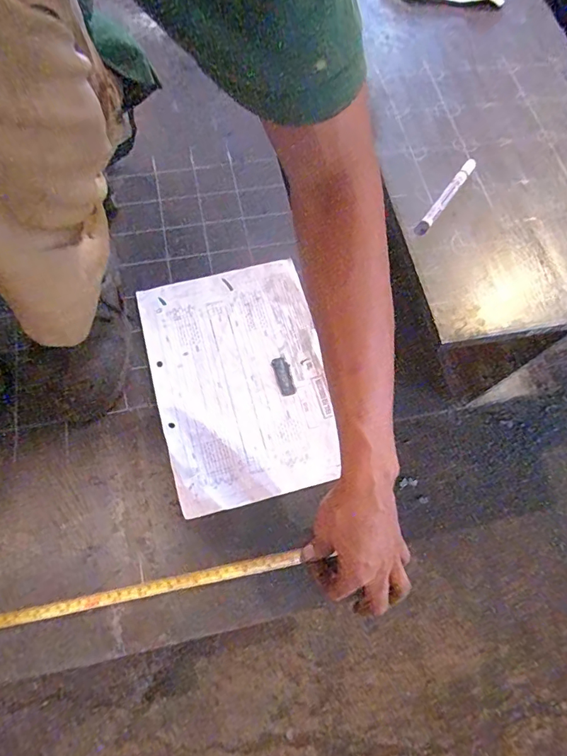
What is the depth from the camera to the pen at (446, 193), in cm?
62.8
